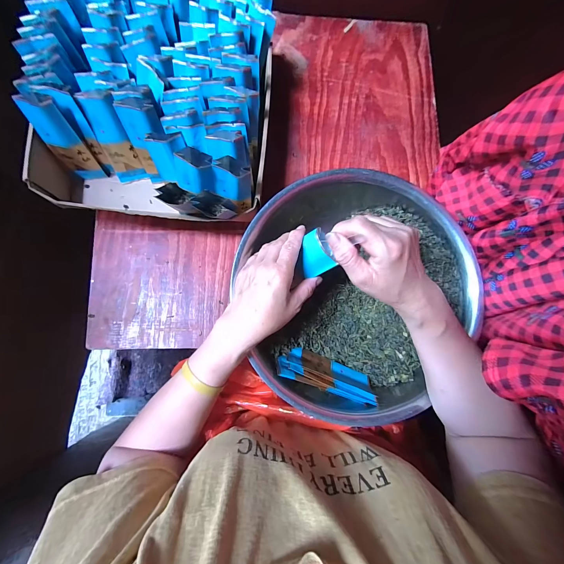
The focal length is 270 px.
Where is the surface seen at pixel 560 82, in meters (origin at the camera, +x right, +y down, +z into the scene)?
(0.255, -0.182, 0.257)

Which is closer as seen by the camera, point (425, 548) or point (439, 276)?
point (425, 548)

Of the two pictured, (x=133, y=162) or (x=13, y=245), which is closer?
(x=133, y=162)

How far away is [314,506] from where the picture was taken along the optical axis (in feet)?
0.757

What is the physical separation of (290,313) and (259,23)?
0.416 meters

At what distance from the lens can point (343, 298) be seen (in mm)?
428

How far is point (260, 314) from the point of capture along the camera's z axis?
0.304 m

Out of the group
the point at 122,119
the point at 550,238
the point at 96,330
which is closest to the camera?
the point at 550,238

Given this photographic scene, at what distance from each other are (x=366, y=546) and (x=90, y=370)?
1.068 m

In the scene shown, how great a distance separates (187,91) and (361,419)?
0.496 m

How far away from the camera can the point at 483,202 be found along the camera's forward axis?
37.9 cm

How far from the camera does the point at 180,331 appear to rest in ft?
1.421

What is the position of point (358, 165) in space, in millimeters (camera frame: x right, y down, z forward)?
(139, -211, 503)

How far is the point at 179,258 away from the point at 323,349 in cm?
27.6

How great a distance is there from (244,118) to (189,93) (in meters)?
0.084

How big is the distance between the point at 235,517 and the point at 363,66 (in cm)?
70.5

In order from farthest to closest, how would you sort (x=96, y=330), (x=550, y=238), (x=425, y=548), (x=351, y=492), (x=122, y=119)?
(x=96, y=330) > (x=122, y=119) > (x=550, y=238) > (x=351, y=492) > (x=425, y=548)

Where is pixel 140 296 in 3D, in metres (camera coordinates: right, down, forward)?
(-0.226, 0.024, 0.434)

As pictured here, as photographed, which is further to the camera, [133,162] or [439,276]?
[133,162]

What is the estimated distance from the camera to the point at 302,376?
0.351 meters

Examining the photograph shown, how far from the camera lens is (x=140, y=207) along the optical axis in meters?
0.455

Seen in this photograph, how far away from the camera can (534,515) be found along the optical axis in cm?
22.8

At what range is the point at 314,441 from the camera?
0.346m
